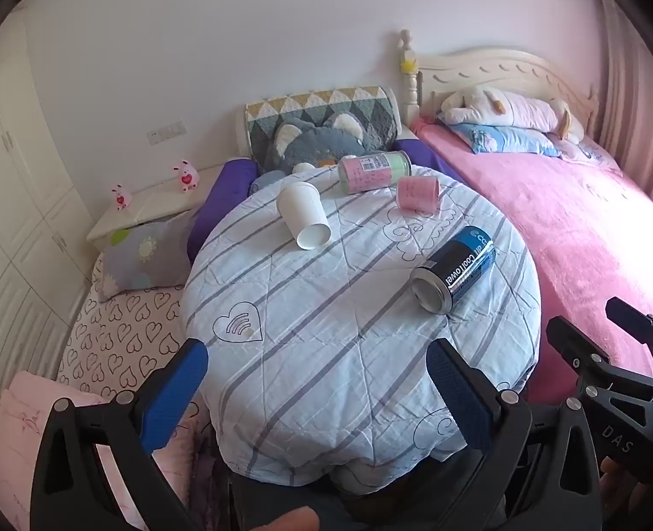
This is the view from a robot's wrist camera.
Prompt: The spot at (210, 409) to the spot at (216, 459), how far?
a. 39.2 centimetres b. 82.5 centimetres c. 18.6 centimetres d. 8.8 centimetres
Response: a. 39.2 centimetres

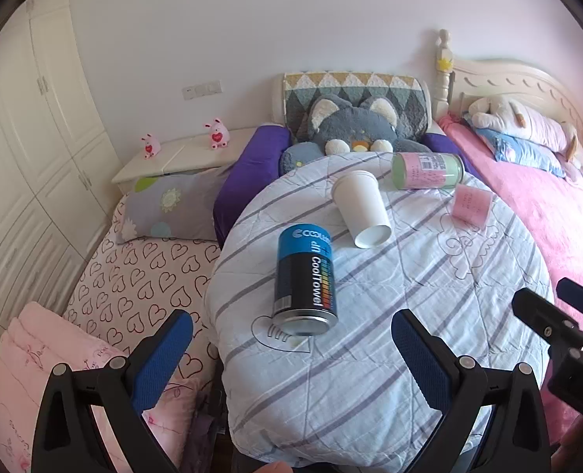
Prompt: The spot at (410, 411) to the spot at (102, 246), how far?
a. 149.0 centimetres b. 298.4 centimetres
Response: a. 149.0 centimetres

